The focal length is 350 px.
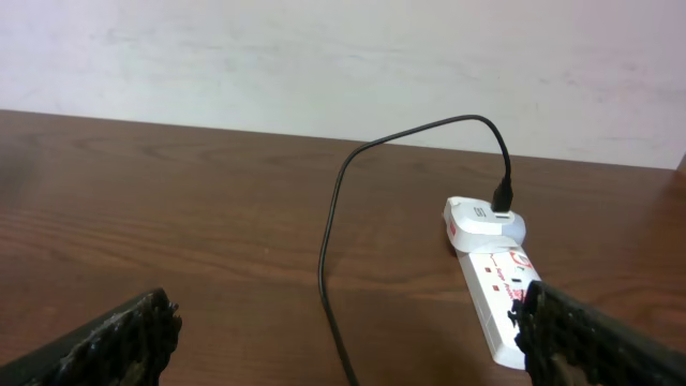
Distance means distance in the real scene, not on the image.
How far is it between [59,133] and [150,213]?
1.061 ft

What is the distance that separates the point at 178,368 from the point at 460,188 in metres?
0.393

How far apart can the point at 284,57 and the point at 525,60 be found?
376mm

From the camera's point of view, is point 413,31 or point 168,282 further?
point 413,31

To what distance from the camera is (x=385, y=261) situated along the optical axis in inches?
13.77

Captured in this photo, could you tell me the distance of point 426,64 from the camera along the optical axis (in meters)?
0.545

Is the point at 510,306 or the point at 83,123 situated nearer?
the point at 510,306

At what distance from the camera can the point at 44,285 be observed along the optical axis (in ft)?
0.974

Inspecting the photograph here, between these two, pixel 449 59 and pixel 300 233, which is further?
pixel 449 59

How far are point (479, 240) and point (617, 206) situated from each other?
0.281m

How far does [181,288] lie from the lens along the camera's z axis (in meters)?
0.303

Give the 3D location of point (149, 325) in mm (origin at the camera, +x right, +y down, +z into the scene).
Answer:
(-47, 33, 84)

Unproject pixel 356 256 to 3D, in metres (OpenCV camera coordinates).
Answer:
(0.017, 0.066, 0.352)

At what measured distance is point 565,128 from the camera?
58.4 centimetres

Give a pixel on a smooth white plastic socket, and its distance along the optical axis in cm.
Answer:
(495, 281), 29.9 cm

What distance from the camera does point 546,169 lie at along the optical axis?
55.3 centimetres

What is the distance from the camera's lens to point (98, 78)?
586mm

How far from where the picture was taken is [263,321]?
0.279 metres
